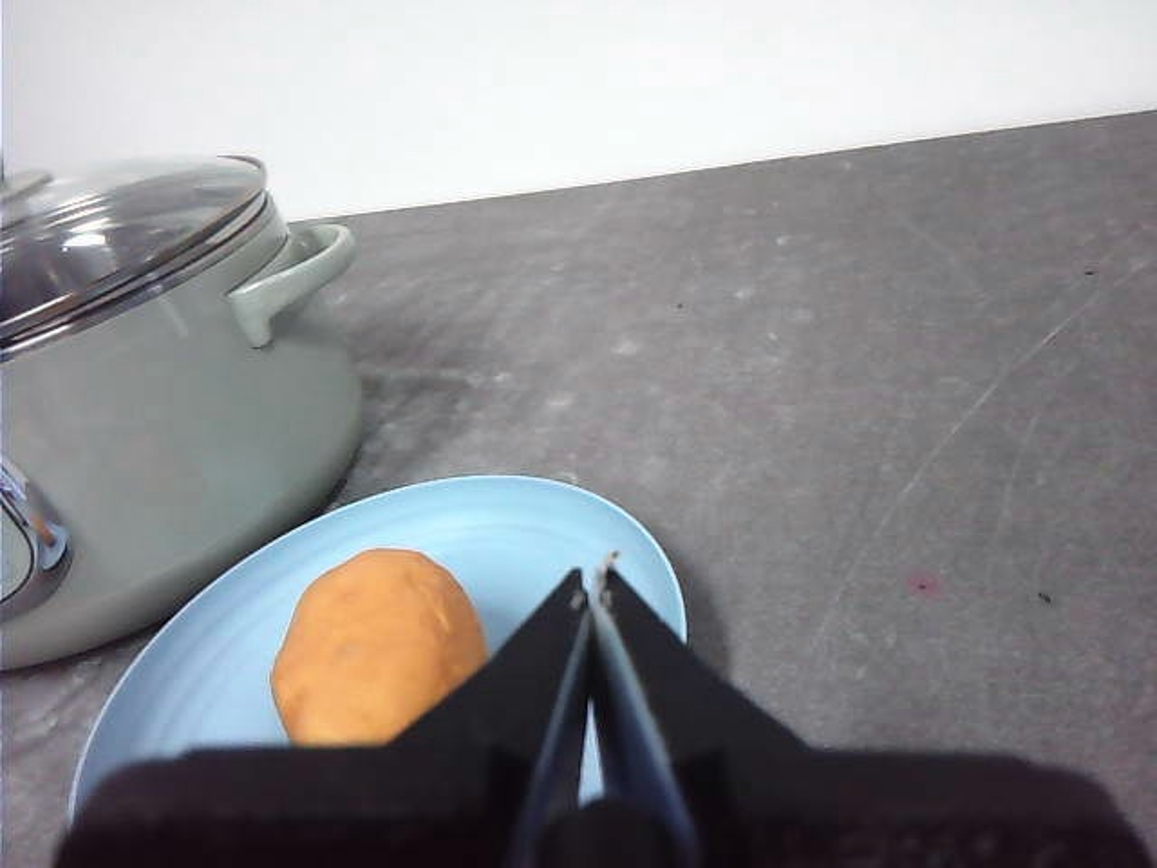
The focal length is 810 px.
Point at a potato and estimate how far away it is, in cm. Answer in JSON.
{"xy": [378, 646], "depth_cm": 22.9}
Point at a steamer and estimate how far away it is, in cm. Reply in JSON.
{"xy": [143, 400], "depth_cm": 30.0}
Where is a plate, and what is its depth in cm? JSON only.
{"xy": [507, 525], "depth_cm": 34.4}
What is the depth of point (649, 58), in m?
0.696
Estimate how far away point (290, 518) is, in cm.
35.9
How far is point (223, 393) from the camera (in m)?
0.323
